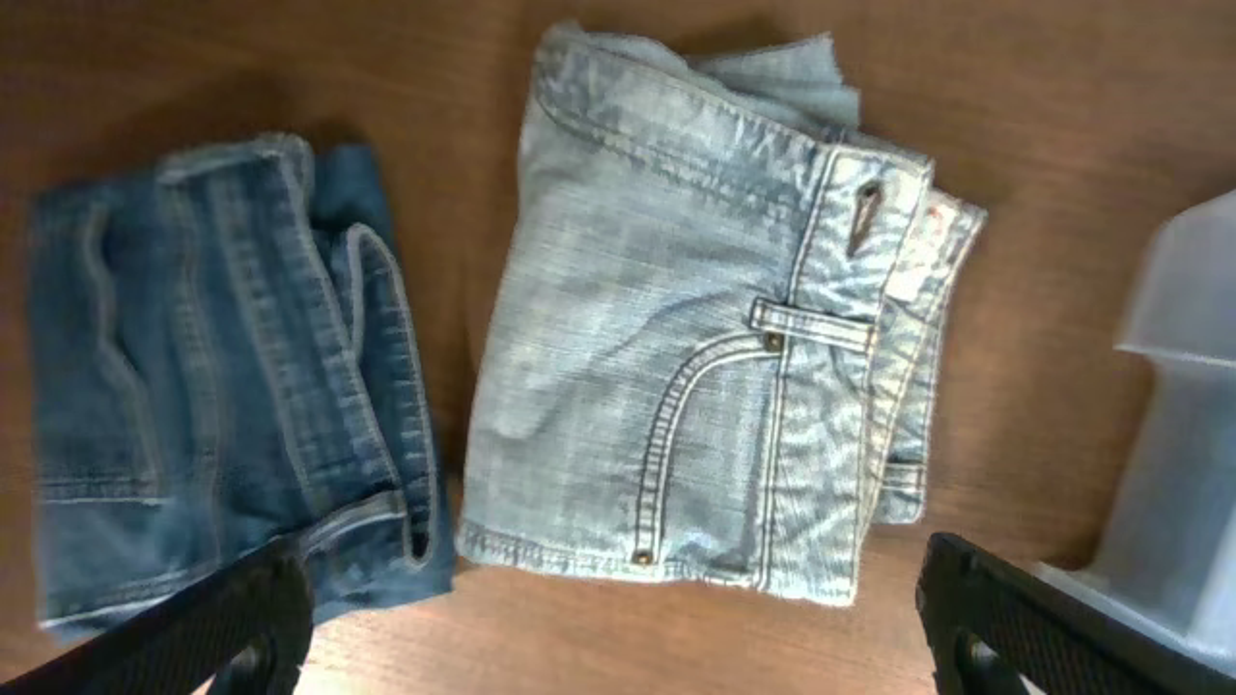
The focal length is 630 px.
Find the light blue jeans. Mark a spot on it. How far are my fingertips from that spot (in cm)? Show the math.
Where the fingertips would meet: at (613, 571), depth ≈ 9.5 cm
Light blue jeans: at (702, 414), depth ≈ 27.6 cm
Forward = object depth − fingertip depth = 27.6 − 9.5 = 18.1 cm
Right of the fingertips ≈ 3.7 cm
Down from the fingertips ≈ -0.5 cm
Distance = √(forward² + right² + down²) = √(18.1² + 3.7² + (-0.5)²) = 18.5 cm
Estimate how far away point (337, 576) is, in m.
0.280
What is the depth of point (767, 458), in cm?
26.7
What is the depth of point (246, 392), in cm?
28.7
